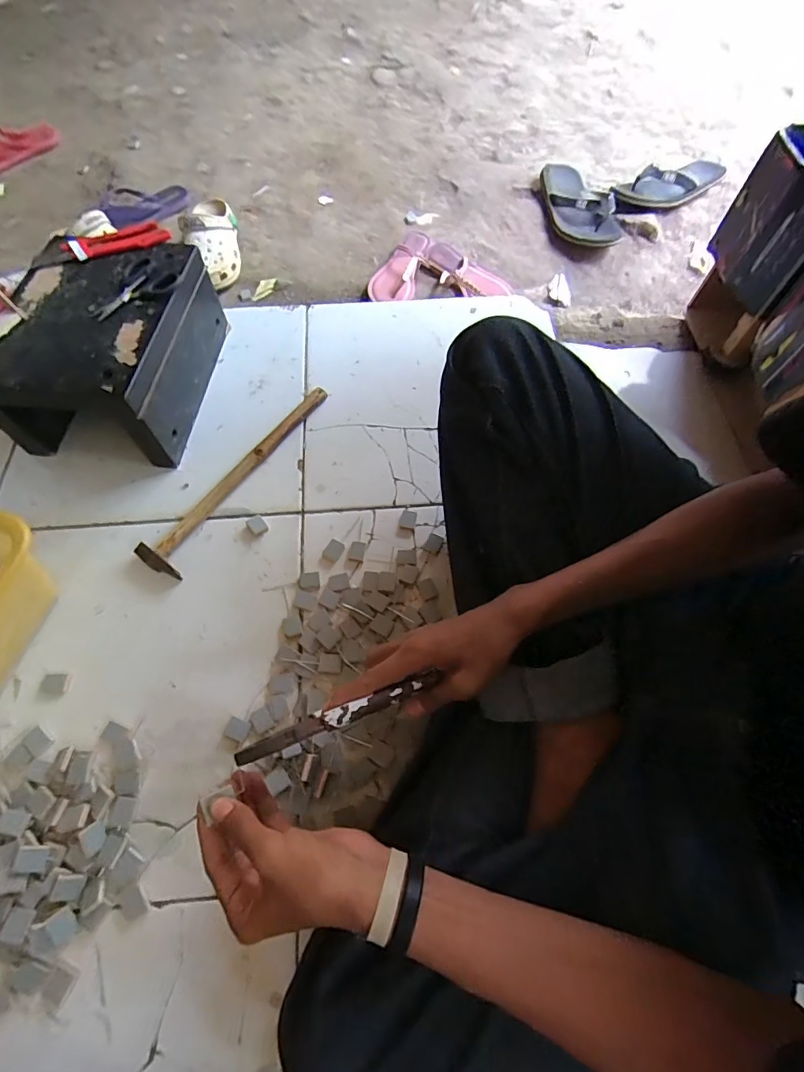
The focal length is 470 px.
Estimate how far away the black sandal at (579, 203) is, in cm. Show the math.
Endpoints: (573, 167), (573, 246)
Real size ≈ 16.2 cm
Apparent size = 246 − 167 = 79 px
Distance = focal length × real size ÷ apparent size = 470 × 16.2 ÷ 79 = 96.4 cm
